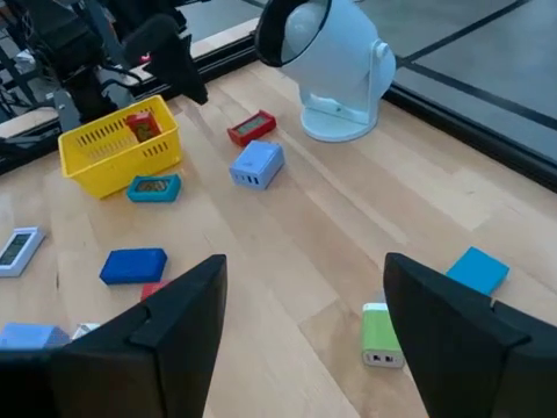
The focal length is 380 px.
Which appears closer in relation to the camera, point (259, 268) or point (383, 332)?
point (383, 332)

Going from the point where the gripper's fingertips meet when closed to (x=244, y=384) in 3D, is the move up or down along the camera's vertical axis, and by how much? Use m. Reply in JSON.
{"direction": "down", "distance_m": 0.123}

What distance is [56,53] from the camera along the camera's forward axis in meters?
0.528

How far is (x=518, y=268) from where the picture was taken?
0.328 meters

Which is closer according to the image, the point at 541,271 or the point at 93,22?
the point at 541,271

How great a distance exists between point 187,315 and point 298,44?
39.6 centimetres

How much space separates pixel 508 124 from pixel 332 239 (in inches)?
67.88

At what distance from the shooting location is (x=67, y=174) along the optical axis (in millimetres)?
451

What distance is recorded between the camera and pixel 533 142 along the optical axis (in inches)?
63.80

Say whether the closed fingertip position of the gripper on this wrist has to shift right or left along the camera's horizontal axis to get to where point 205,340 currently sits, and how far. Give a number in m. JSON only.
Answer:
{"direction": "left", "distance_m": 0.026}

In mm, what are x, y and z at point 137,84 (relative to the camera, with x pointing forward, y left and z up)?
(663, 250, 221)

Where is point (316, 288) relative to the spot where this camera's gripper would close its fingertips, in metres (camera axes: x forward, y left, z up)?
(0.241, -0.025, -0.055)

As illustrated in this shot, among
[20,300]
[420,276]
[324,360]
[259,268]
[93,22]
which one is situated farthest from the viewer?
[93,22]

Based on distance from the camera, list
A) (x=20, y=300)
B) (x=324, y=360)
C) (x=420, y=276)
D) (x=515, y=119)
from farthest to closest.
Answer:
(x=515, y=119) > (x=20, y=300) > (x=324, y=360) > (x=420, y=276)

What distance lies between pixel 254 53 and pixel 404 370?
58.7cm

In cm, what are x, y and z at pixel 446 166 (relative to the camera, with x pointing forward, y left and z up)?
(42.5, -18.9, 4.8)

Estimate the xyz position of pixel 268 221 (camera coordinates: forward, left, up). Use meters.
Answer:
(0.419, 0.011, -0.013)

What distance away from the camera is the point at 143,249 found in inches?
15.81

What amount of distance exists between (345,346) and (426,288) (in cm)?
24.7

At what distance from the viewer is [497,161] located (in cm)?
41.7

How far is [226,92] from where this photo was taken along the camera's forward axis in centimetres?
63.7

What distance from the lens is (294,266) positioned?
0.371m

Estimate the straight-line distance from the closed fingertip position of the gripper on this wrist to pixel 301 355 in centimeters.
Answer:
22.6

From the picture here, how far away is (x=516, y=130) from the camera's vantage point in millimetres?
1690

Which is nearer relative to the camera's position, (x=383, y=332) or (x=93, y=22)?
(x=383, y=332)

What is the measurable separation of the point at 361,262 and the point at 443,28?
8.711 ft

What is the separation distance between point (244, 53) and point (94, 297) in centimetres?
49.4
